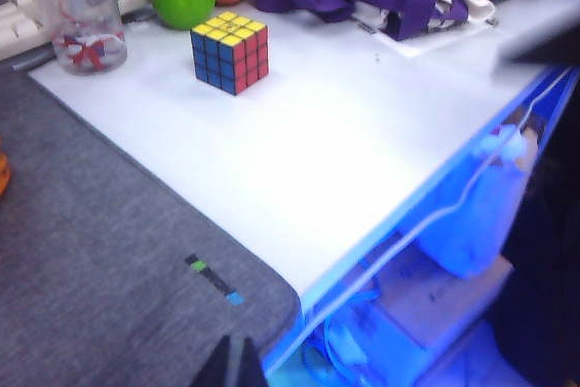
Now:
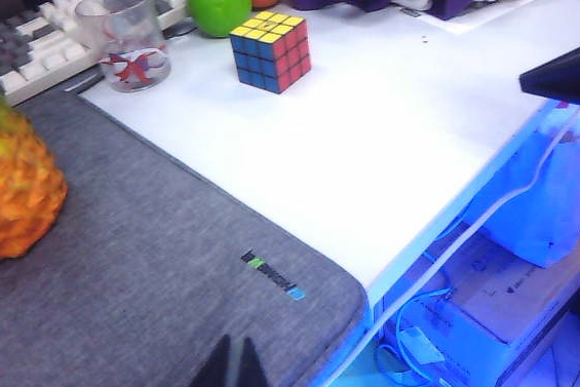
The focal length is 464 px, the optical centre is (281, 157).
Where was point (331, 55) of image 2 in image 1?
[288, 63]
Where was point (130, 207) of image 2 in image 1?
[75, 199]
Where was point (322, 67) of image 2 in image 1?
[280, 74]
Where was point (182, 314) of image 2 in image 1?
[121, 312]
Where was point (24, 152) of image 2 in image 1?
out of view
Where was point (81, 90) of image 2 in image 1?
[31, 68]
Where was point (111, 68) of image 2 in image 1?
[64, 49]
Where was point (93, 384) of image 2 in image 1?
[27, 376]
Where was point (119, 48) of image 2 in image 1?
[75, 30]
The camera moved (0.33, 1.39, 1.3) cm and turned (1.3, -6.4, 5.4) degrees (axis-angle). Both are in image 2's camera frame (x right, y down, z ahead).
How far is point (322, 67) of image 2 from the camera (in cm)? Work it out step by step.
Same point in image 1: (280, 74)
Lens distortion: small
Without the rotation = (280, 74) rotated by (-1.3, 6.4, -5.4) degrees = (325, 82)
Parallax in y = 82 − 67 = 15 px
Pixels from centre = 82 − 157 = -75 px
Depth = (focal length × move down − pixels from centre × move ahead) ÷ parallax = (464 × 1.39 − (-75) × 1.3) ÷ 15 = (644.96 − (-97.5)) ÷ 15 = 742.46 ÷ 15 = 49.5 cm
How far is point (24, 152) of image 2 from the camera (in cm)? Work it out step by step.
Same point in image 1: out of view, so can't triangulate
Depth ≈ 30.4 cm
